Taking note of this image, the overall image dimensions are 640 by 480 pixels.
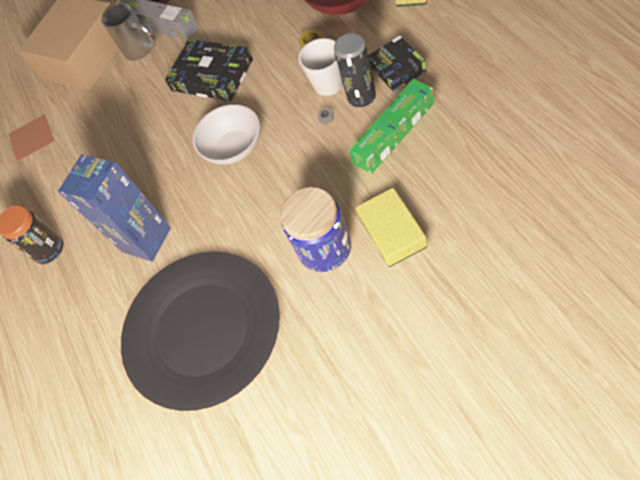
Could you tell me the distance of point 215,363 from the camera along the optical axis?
990mm

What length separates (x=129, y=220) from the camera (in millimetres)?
1022

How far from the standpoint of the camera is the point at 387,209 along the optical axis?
101.6cm

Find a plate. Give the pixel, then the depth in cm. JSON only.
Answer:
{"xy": [200, 331], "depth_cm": 102.1}

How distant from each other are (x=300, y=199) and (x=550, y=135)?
1.404 ft

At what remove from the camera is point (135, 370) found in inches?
39.51

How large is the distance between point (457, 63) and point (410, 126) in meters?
0.163

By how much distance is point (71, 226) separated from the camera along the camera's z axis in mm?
1183

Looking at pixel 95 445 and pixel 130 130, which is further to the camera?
pixel 130 130

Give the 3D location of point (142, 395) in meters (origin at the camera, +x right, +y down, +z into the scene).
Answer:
(-0.266, 0.233, 0.979)

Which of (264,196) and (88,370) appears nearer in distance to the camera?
(88,370)

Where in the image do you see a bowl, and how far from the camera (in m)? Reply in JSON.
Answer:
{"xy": [227, 134], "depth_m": 1.200}

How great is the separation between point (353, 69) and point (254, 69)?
0.270m

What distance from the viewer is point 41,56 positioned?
4.247ft

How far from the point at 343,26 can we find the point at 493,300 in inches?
24.95

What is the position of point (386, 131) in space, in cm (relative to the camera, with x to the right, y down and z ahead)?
(11.0, -17.9, 107.7)

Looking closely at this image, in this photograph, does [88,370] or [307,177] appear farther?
[307,177]

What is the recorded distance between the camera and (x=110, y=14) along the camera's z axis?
4.313 ft

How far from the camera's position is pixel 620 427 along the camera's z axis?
83.1 centimetres
